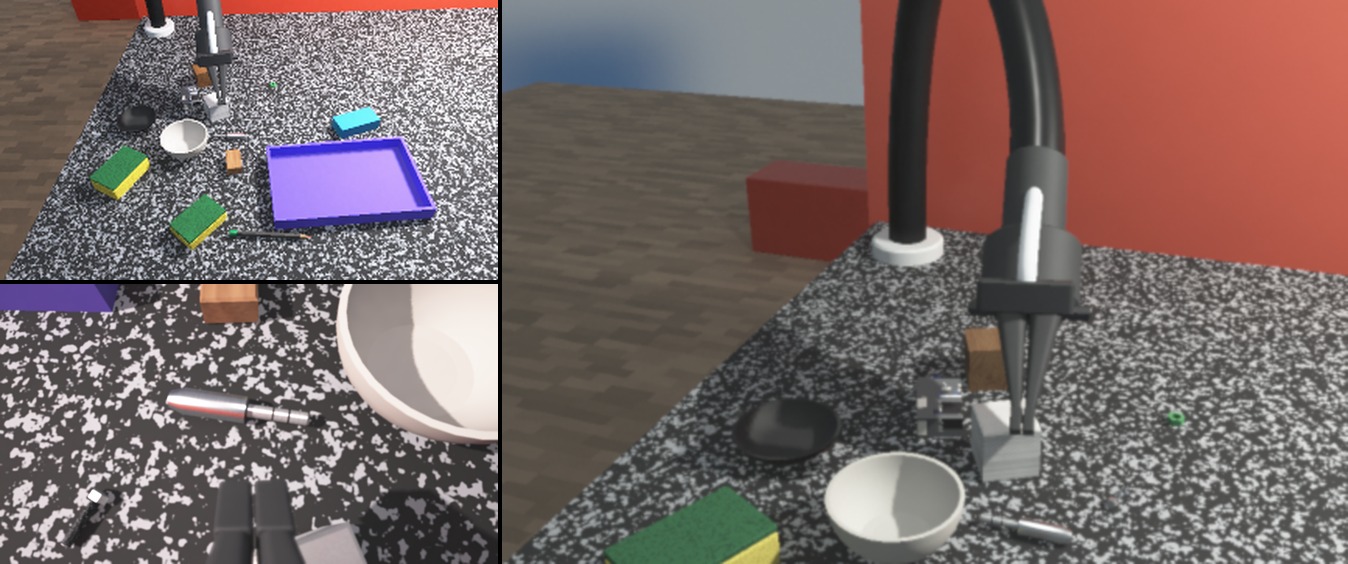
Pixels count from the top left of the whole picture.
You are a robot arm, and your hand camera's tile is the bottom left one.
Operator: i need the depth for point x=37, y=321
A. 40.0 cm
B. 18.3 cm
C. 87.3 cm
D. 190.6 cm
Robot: B
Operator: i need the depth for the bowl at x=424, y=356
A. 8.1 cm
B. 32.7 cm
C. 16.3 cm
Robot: C
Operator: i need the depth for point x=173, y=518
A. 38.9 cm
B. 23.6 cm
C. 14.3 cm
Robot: C
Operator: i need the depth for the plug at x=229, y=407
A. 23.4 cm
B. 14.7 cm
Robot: B
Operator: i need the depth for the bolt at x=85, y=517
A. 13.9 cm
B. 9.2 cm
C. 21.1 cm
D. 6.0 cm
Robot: A
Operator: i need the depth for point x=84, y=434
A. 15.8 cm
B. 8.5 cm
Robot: A
